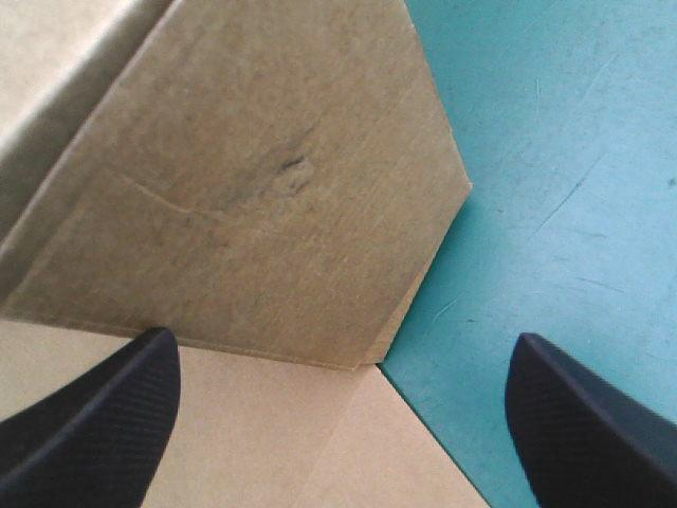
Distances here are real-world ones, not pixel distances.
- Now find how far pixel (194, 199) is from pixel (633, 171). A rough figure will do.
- Roughly 0.21 m in a straight line.
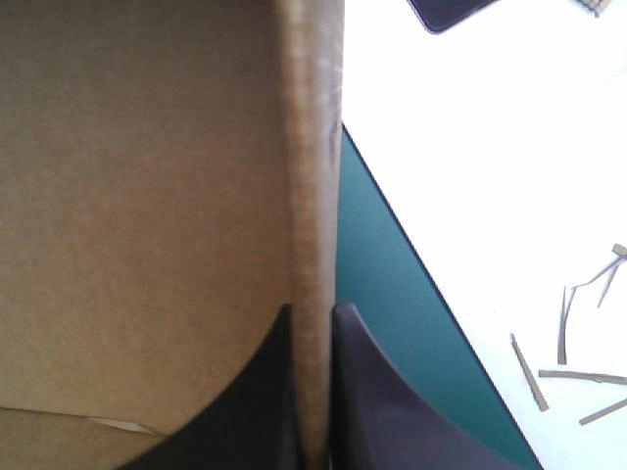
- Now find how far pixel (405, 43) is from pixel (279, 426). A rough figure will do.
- Roughly 0.28 m in a straight line.
